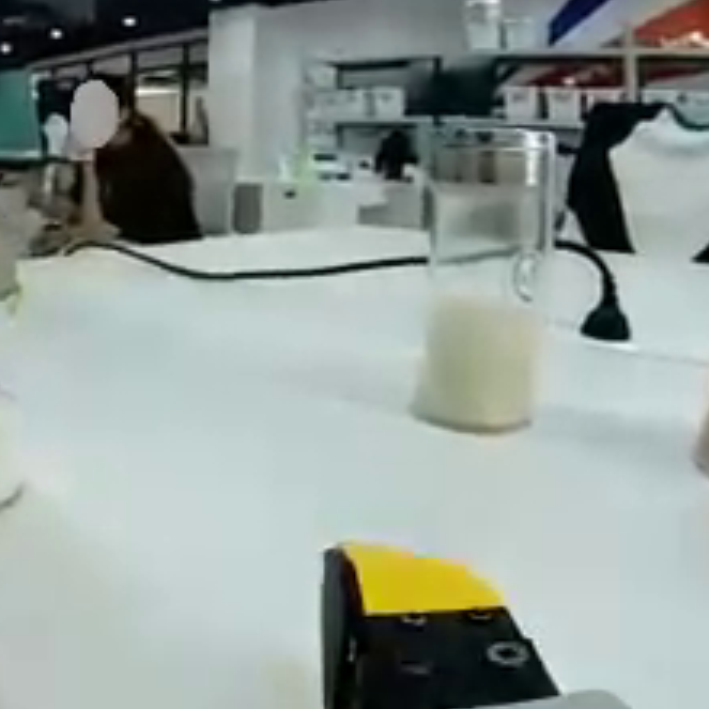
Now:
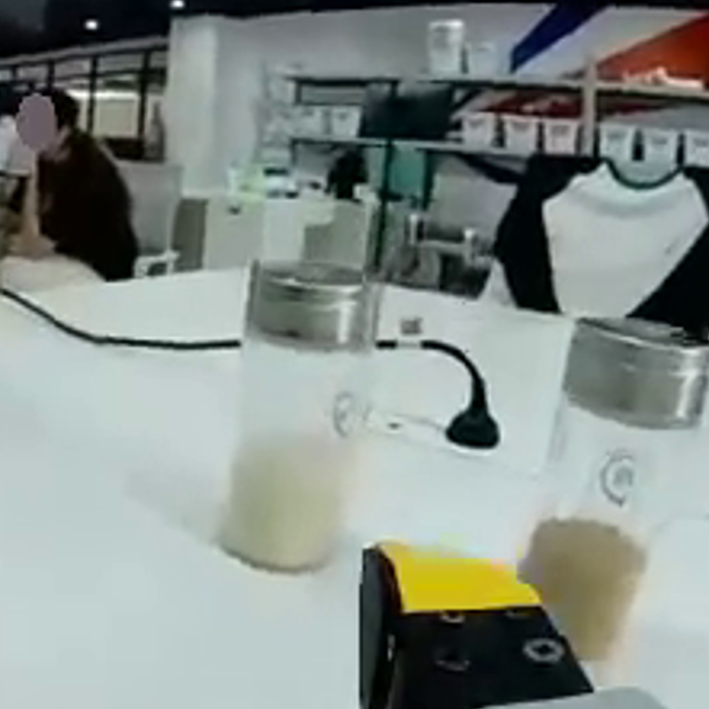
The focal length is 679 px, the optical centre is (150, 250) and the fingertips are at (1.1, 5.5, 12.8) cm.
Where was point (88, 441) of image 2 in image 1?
[248, 350]
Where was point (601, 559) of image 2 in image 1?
out of view
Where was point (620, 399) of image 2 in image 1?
out of view
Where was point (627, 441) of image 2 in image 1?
out of view
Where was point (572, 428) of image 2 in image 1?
out of view
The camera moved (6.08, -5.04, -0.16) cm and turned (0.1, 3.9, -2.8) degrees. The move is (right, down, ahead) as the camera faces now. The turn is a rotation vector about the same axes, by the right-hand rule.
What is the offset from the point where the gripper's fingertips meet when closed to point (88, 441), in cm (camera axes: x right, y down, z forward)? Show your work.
In image 1: (248, 350)
Lens distortion: small
With the camera's turn undone = (248, 350) rotated by (-0.1, -3.9, 2.8) degrees = (196, 354)
Parallax in x = 196 − 88 = 108 px
Pixels from centre = 196 − 150 = 46 px
Depth = (focal length × move right − pixels from centre × move ahead) ÷ parallax = (679 × 6.08 − 46 × (-0.16)) ÷ 108 = (4128.32 − (-7.36)) ÷ 108 = 4135.68 ÷ 108 = 38.3 cm
Right of the camera ≈ -3.6 cm
Down from the camera ≈ 11.1 cm
Offset = (right, down, depth) − fingertips = (-3.6, 11.1, 38.3) − (1.1, 5.5, 12.8) = (-4.7, 5.6, 25.5) cm
Is that point where the fingertips would close? no
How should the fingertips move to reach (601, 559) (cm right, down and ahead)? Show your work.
In image 1: out of view, so can't triangulate
Estimated depth ≈ 16.9 cm
Right of the camera ≈ 14.8 cm
Down from the camera ≈ 10.2 cm
Offset = (right, down, depth) − fingertips = (14.8, 10.2, 16.9) − (1.1, 5.5, 12.8) = (13.7, 4.7, 4.1) cm
Is that point where the fingertips would close? no
